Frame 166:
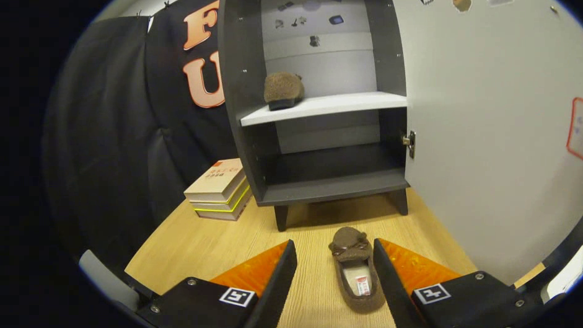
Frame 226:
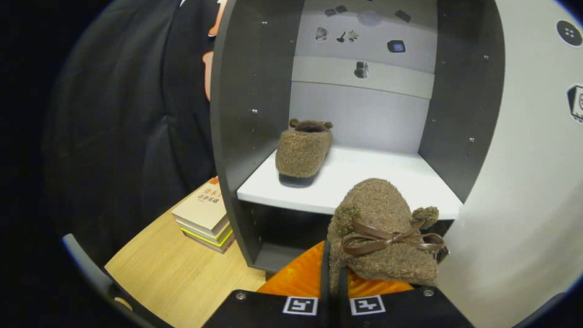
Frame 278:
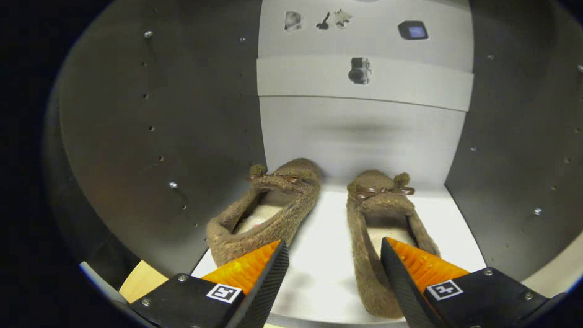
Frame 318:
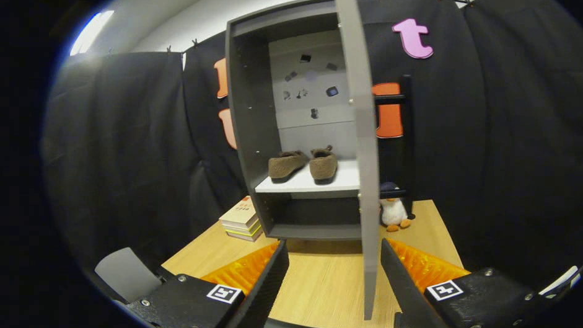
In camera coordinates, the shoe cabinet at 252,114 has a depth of 63.2 cm.
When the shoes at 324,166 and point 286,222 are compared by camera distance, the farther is point 286,222.
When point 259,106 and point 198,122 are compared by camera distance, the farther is point 198,122.
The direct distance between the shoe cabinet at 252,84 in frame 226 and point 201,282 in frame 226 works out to 51.4 cm.
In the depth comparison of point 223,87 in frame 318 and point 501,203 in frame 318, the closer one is point 501,203 in frame 318.
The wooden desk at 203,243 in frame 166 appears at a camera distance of 48.0 cm.
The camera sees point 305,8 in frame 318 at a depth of 40.9 cm.
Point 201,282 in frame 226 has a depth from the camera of 38.9 cm.
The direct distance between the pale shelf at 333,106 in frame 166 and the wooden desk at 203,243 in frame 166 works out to 50.6 cm.
